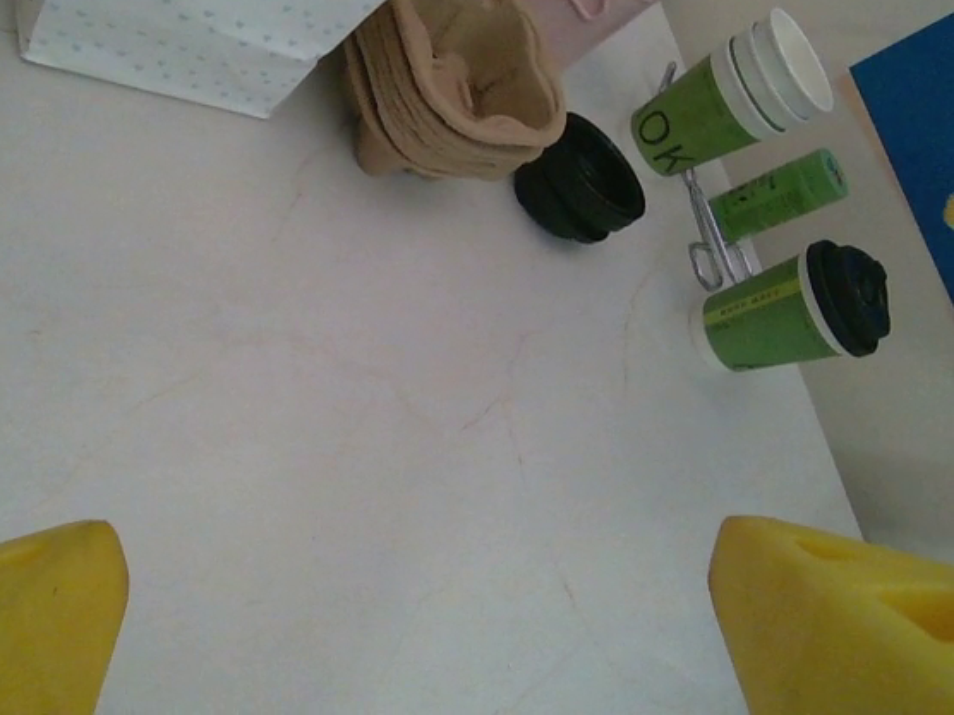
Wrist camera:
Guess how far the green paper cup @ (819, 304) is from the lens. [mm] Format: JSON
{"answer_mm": 467}
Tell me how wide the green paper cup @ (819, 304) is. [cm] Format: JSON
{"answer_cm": 7.3}
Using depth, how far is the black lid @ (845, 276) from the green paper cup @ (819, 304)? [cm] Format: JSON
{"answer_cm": 2.5}
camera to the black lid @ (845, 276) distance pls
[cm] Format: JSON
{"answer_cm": 46.5}
